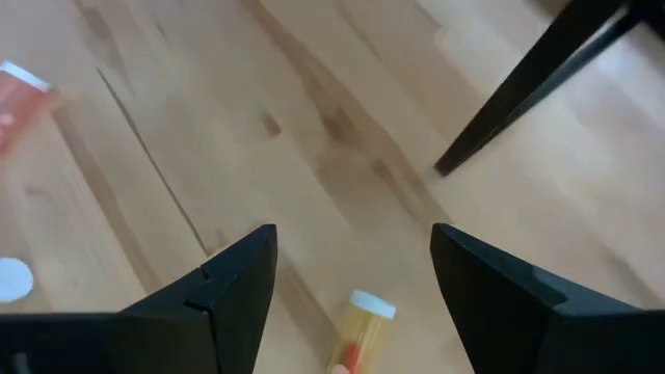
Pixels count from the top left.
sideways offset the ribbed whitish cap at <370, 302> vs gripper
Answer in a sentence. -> Compared with the fingertips, the ribbed whitish cap at <370, 302> sits off to the side by 0.014 m to the right.
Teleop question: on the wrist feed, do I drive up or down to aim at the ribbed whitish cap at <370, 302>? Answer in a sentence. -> Judging by the wrist camera, the tool tip reaches alignment with the ribbed whitish cap at <370, 302> by moving down.
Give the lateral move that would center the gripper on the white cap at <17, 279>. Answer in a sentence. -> The lateral offset of the white cap at <17, 279> from the gripper fingertips is 0.202 m to the left.
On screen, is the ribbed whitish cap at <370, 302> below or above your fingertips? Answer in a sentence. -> In the image, the ribbed whitish cap at <370, 302> is below the fingertips.
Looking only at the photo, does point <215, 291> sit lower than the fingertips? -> Yes.
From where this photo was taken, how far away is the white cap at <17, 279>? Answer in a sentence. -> The depth of the white cap at <17, 279> is 0.203 m.
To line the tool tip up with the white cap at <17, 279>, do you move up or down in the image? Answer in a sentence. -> In the wrist camera frame, the gripper points at the white cap at <17, 279> by going down.
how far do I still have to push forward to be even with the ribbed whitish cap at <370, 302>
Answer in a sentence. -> The forward distance from the fingertips along the approach axis to the ribbed whitish cap at <370, 302> is 0.070 m.
